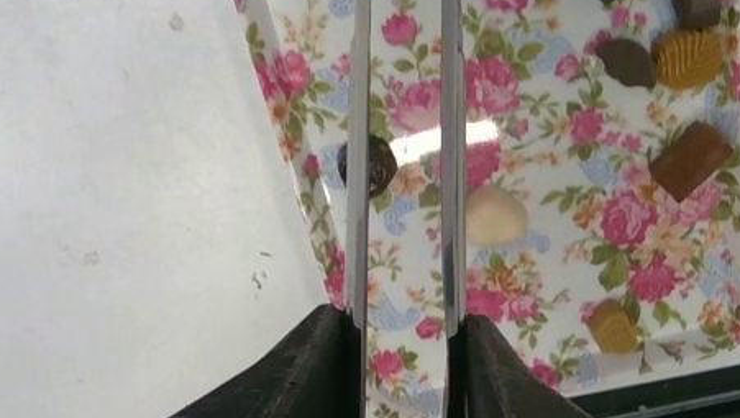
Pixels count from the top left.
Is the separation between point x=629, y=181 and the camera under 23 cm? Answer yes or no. no
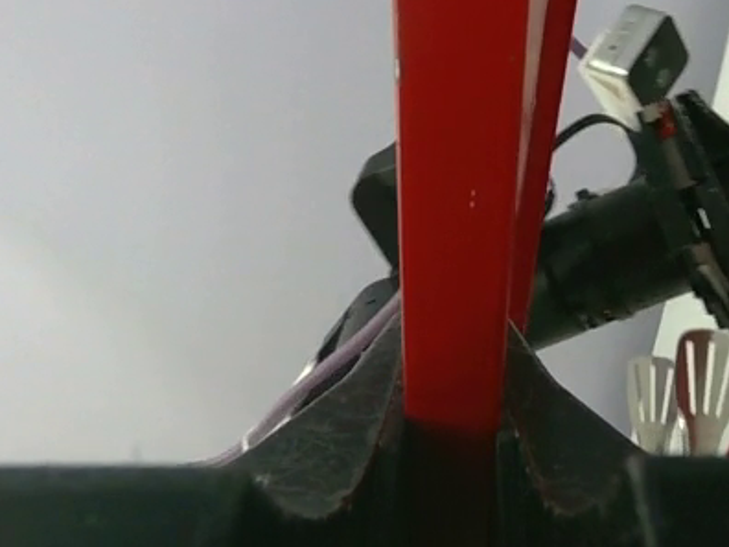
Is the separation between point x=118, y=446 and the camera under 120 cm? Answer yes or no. yes
